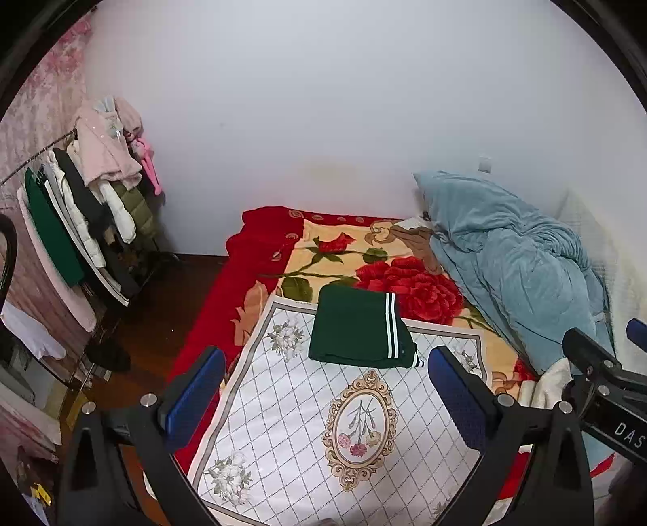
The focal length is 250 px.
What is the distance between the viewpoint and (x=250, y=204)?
1.396 metres

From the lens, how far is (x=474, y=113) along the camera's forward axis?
81.5 centimetres

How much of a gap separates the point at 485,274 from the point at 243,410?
965 mm

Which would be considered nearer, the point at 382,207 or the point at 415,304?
the point at 415,304

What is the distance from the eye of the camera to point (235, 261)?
3.497 ft

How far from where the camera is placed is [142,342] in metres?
1.260

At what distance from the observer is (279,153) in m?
1.150

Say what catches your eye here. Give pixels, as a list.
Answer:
- bed [191,355]

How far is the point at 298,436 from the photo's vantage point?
1.872ft

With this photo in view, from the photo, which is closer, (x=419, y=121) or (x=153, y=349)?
(x=419, y=121)

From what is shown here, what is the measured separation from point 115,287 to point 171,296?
507 millimetres

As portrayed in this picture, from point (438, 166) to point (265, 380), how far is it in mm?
1205

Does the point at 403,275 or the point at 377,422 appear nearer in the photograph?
the point at 377,422

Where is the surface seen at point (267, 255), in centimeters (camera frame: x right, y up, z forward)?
(-25.8, 8.7, 110.5)

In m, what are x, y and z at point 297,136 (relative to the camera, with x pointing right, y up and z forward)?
(-0.129, 0.678, 1.074)

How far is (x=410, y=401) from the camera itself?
63.1cm

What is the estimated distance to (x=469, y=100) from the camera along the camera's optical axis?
0.779 metres

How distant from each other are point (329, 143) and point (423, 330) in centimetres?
93.9
